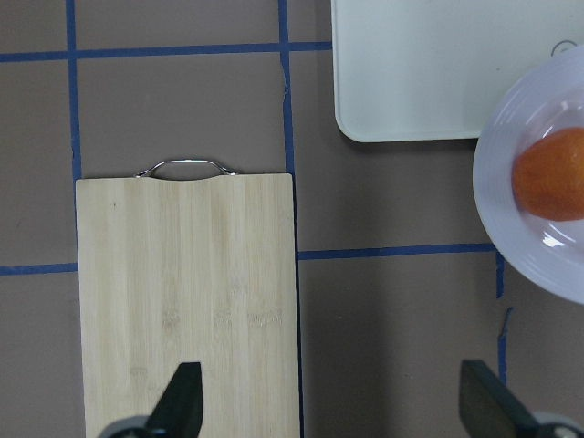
How far do you reckon the spot at (x=349, y=56) is from the spot at (x=295, y=46)? (in mm) 63
How far does the camera sit from the spot at (x=339, y=165)? (in mm) 485
Need depth of the spot at (x=496, y=338) from the camera. (in mm) 491
How much distance lies between the spot at (x=339, y=165) and the spot at (x=298, y=111), point to point? (in mm) 77
Camera-to-spot at (x=390, y=140) range? (in mm) 478
What depth does the camera see the spot at (x=298, y=111) at? (in mm) 482
Is the spot at (x=349, y=56) less than 300 mm out from the lens? Write 1 for yes and 0 for no. 0
